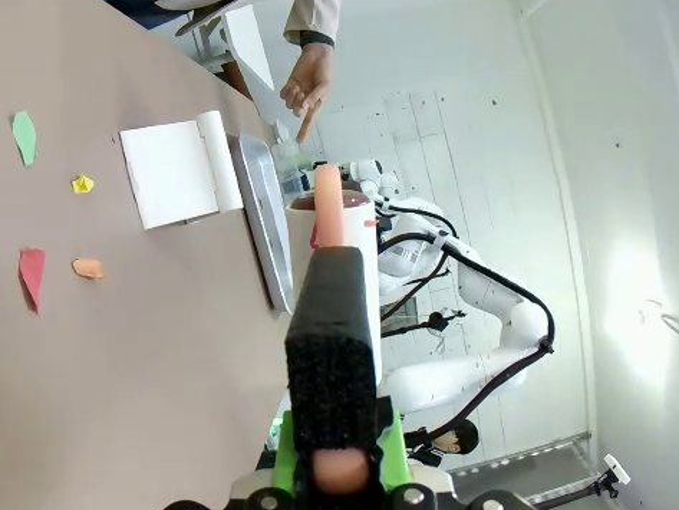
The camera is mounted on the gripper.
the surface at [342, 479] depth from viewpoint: 0.11 m.
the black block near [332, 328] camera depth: 0.10 m.
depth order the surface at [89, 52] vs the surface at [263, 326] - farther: The surface at [263, 326].
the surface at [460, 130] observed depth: 3.99 m.
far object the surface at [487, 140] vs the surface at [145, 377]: The surface at [487, 140].
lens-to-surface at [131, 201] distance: 0.47 m.
